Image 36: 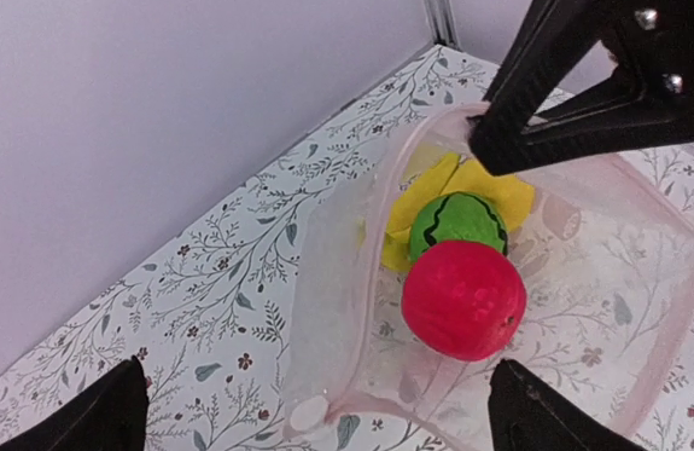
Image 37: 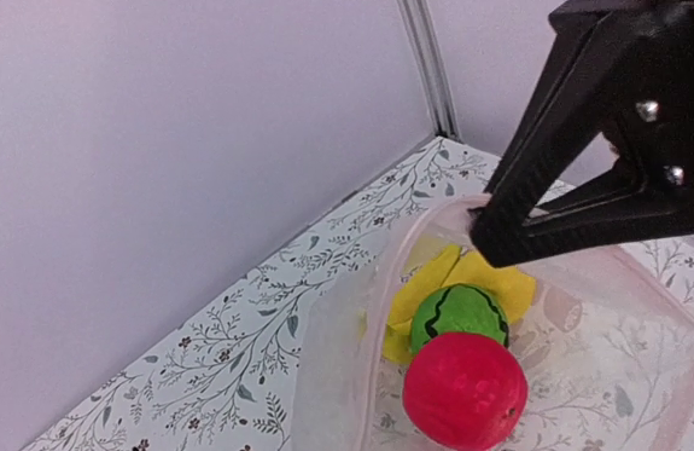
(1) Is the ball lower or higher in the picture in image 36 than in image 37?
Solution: higher
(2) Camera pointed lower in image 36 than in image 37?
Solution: yes
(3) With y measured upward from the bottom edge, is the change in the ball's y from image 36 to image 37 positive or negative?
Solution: negative
